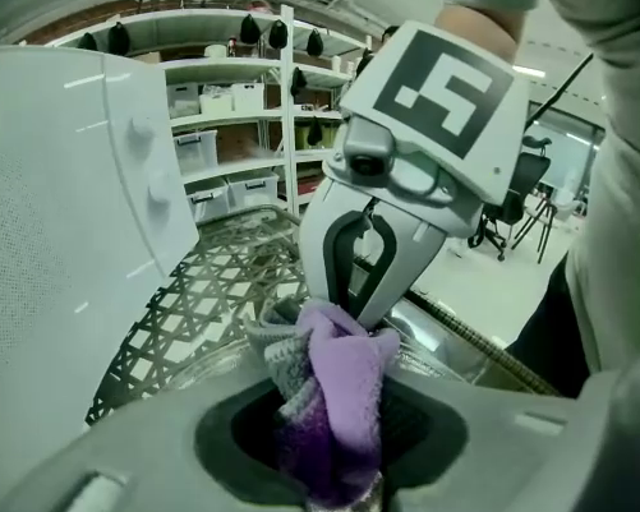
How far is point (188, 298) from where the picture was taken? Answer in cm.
21.1 centimeters

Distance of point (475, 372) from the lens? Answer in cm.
12.2 centimeters

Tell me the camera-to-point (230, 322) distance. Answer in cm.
18.4 centimeters

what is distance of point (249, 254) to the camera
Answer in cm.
28.5 centimeters

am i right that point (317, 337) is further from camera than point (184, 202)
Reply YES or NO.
NO

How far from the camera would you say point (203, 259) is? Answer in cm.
27.8 centimeters

